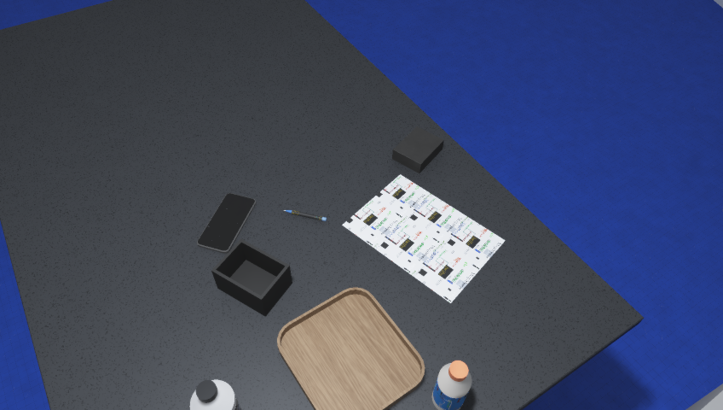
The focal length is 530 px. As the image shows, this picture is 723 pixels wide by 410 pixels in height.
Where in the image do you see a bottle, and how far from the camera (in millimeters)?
(452,386), 859 millimeters

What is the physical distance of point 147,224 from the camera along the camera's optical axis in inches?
46.60

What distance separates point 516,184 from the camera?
7.241ft

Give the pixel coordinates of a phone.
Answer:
[226,223]

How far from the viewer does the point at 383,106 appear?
57.46 inches

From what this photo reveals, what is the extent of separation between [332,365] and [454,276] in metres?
0.32

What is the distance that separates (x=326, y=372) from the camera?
0.97 m

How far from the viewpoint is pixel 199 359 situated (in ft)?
3.23

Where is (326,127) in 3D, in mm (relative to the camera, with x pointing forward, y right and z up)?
(1399, -91, 203)

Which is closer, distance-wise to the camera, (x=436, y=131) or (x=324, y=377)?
(x=324, y=377)

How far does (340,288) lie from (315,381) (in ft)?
0.66

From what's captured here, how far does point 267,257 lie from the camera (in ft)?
3.48

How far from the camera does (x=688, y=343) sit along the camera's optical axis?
5.785 feet

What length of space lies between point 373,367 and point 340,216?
36.4 centimetres

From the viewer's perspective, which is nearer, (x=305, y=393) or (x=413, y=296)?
(x=305, y=393)

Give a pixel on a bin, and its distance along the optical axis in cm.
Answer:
[253, 277], 109.8 cm

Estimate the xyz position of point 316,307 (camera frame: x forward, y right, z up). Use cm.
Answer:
(103.6, -8.7, -20.0)

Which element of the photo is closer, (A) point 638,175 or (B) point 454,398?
(B) point 454,398

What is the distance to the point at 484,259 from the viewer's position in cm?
114.2

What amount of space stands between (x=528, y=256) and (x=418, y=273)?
0.808ft
